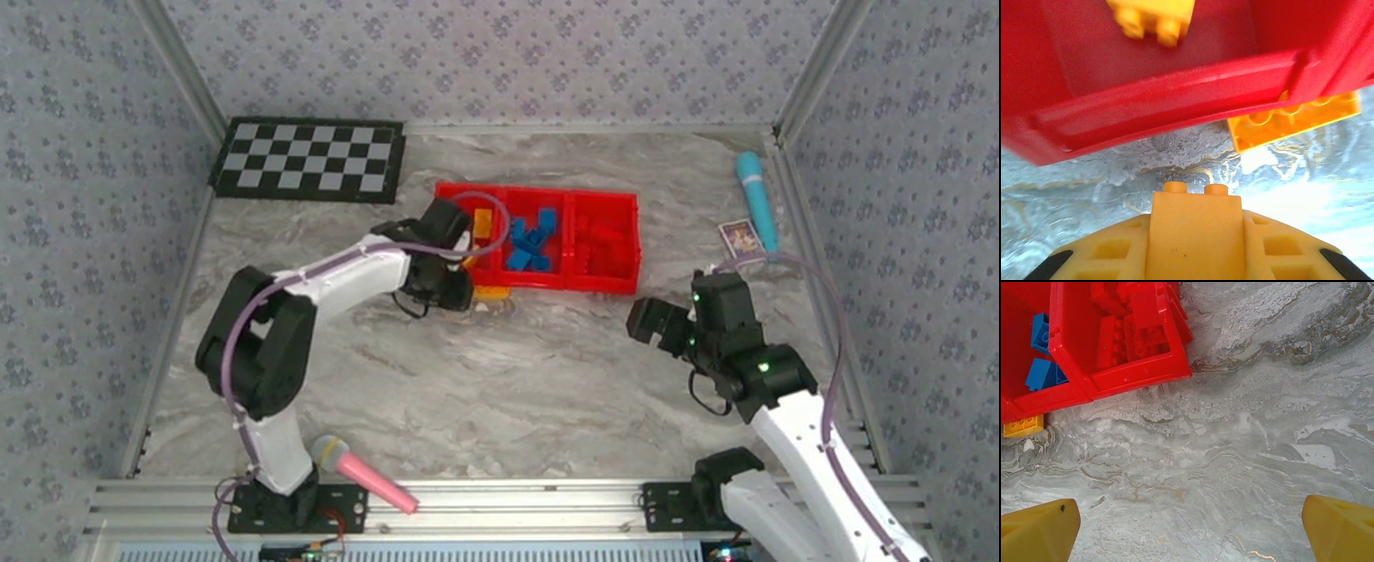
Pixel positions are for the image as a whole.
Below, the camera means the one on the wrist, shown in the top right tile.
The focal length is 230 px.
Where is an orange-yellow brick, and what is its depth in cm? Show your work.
Pixel: (1155, 18)
Edges: (1118, 23), (1189, 23)
Span in the image = 1189 - 1118 = 71 px
True span ≈ 2.9 cm
Depth = focal length * true span / span in the image = 230 * 2.9 / 71 = 9.4 cm
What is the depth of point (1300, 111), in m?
0.11
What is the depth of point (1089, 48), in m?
0.11
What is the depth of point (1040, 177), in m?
0.12
